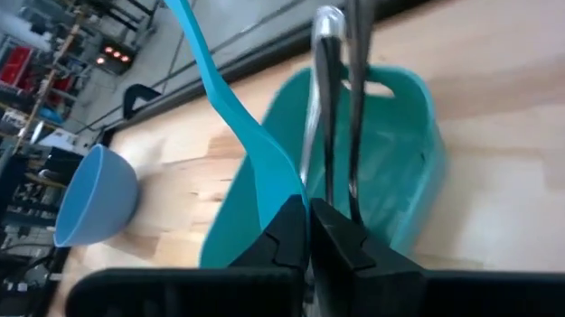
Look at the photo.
<question>Is it more than 20 cm from the camera to point x=458, y=247? Write 1 for yes and 0 for no.</question>
<answer>0</answer>
<question>How far is point x=446, y=191 from me, looking through this camera?</question>
<answer>16.0 cm</answer>
<question>What's the camera's distance to point x=77, y=116?</question>
<answer>504.2 cm</answer>
<question>Point x=77, y=116 is how far from point x=458, y=247?</question>
<answer>616.2 cm</answer>
<question>how far point x=240, y=188 from point x=164, y=57</question>
<answer>389.6 cm</answer>
